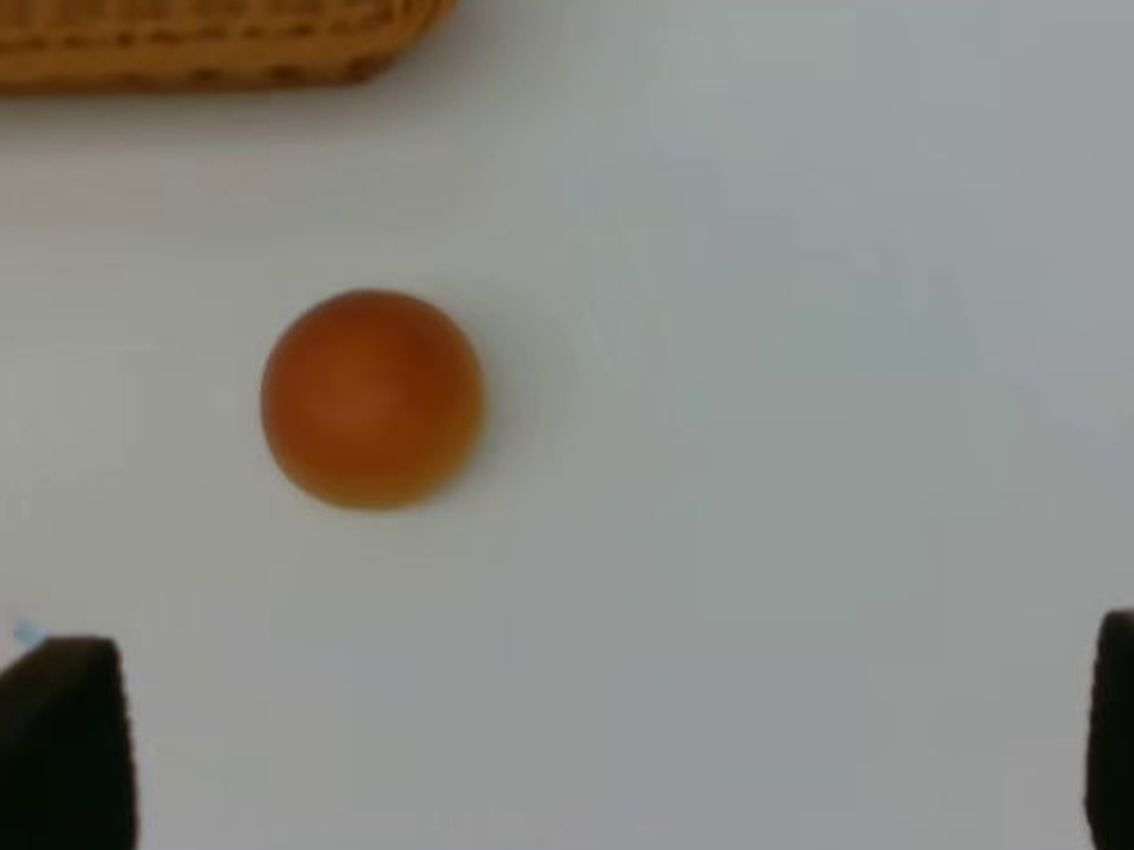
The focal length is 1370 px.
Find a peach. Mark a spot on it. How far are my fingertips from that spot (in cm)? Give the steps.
Where the fingertips would meet: pixel (611, 700), depth: about 12.0 cm
Peach: pixel (373, 396), depth: about 38.0 cm
Ahead = object depth - fingertip depth = 38.0 - 12.0 = 26.0 cm
Right of the fingertips: about -5.5 cm
Down from the fingertips: about -1.7 cm
Straight-line distance = sqrt(ahead^2 + right^2 + down^2) = sqrt(26.0^2 + (-5.5)^2 + (-1.7)^2) = 26.6 cm
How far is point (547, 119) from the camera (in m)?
0.47
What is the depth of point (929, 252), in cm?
44.5
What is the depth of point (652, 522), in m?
0.41
